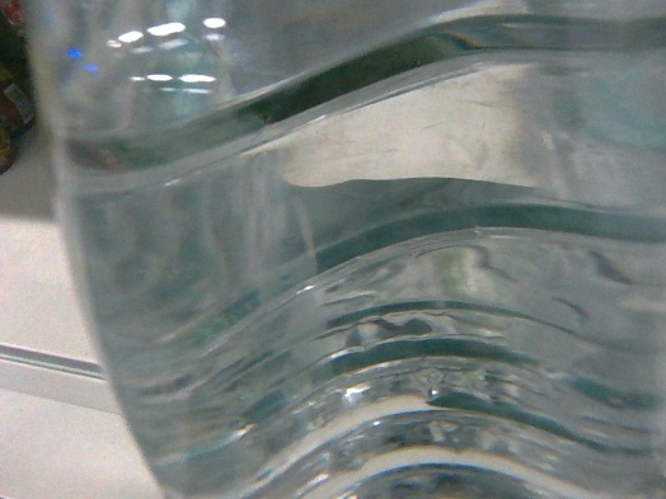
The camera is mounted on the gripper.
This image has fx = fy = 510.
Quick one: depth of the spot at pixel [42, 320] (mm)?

353 millimeters

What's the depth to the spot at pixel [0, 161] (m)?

0.45 meters

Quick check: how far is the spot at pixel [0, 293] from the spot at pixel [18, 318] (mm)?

34 millimeters

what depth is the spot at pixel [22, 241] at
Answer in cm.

42 centimeters

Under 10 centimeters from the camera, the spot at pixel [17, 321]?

No

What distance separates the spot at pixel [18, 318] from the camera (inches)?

14 inches

